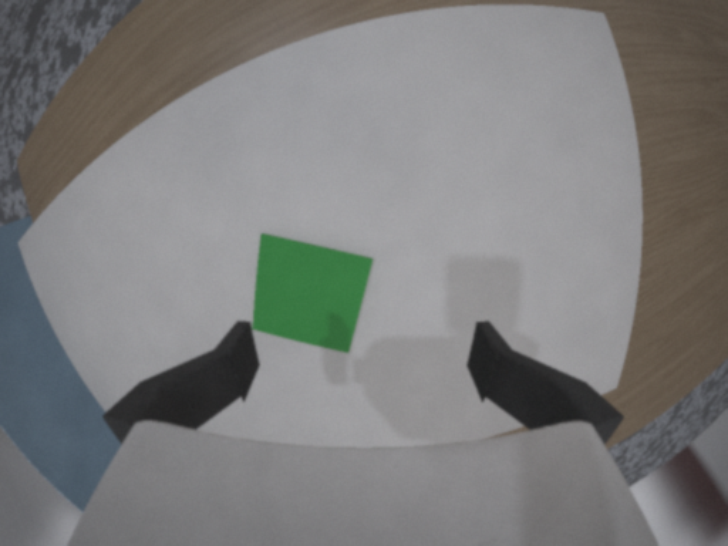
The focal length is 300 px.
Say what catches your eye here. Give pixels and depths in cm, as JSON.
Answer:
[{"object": "tile", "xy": [309, 292], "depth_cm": 19.0}]

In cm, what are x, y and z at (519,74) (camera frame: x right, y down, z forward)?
(9.4, -12.0, 13.7)

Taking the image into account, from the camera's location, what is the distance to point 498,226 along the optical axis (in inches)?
6.81

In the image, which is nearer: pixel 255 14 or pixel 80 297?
pixel 255 14

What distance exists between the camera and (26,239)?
189mm

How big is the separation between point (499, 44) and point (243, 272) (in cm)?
22.0

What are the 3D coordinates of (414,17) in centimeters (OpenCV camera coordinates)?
(2.9, -14.9, 12.9)

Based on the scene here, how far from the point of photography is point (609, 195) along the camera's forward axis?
159 mm

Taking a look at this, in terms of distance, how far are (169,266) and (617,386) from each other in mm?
434

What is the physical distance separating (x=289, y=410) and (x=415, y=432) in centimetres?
11.4

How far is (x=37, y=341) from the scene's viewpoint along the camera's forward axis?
27.3cm

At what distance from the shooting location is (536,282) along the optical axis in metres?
0.185

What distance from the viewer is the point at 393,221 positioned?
6.89 inches

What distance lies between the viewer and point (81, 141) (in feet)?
0.509

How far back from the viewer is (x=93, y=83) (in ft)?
0.451

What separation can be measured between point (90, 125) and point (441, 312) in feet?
1.032

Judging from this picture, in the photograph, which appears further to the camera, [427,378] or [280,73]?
[427,378]
